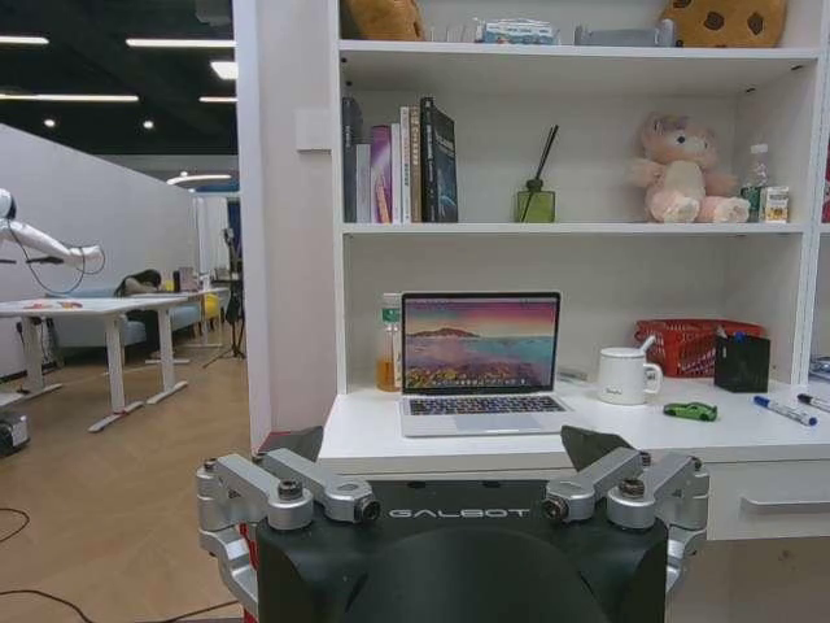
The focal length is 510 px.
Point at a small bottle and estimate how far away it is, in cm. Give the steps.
Position in the image: (756, 181)
Edges: (749, 209), (763, 144)
Size in pixels = sqrt((763 - 749)**2 + (209 - 144)**2) = 66 px
Real size ~ 13.9 cm
Depth = focal length * real size / size in pixels = 510 * 13.9 / 66 = 107.4 cm
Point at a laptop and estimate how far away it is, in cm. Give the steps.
Position in the image: (480, 351)
Edges: (402, 365), (553, 363)
Size in pixels = sqrt((553 - 402)**2 + (365 - 363)**2) = 151 px
Real size ~ 28.2 cm
Depth = focal length * real size / size in pixels = 510 * 28.2 / 151 = 95.2 cm
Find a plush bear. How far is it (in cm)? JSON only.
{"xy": [684, 191], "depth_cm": 110.2}
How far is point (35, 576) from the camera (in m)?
1.623
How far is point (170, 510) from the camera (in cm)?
203.5
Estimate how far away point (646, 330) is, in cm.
119.0
